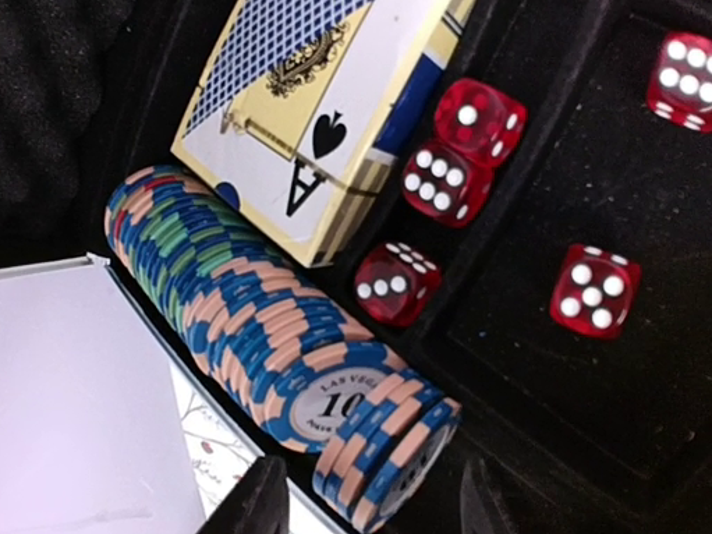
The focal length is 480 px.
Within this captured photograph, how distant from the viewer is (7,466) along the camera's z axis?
18.2 cm

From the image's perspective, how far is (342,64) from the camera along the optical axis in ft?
0.339

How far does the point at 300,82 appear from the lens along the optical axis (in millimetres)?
110

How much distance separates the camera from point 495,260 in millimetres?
111

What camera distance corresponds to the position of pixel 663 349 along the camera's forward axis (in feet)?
0.296

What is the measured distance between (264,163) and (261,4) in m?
0.046

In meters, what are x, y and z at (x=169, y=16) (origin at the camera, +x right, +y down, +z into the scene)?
(-0.059, -0.077, 0.125)

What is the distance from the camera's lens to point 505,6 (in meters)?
0.096

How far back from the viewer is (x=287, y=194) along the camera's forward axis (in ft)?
0.371

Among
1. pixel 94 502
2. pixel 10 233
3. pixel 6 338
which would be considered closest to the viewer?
pixel 10 233

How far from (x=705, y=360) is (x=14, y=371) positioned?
27.5 cm

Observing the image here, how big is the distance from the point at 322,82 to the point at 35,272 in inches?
4.81

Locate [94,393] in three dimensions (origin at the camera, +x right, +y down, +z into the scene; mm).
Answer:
(-144, 71, 229)

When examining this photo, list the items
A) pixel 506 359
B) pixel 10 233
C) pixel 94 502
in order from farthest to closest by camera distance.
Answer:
pixel 94 502, pixel 10 233, pixel 506 359

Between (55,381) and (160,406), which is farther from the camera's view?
(160,406)

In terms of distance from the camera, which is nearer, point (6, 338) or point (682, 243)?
point (682, 243)

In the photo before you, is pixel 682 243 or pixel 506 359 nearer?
pixel 682 243

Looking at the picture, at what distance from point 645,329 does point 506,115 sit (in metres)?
0.057

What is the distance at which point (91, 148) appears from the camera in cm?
14.7

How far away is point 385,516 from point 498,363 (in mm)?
47

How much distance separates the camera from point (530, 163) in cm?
9.6

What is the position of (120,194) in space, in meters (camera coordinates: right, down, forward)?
(-0.076, -0.022, 0.140)

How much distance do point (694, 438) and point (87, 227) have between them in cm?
19.8
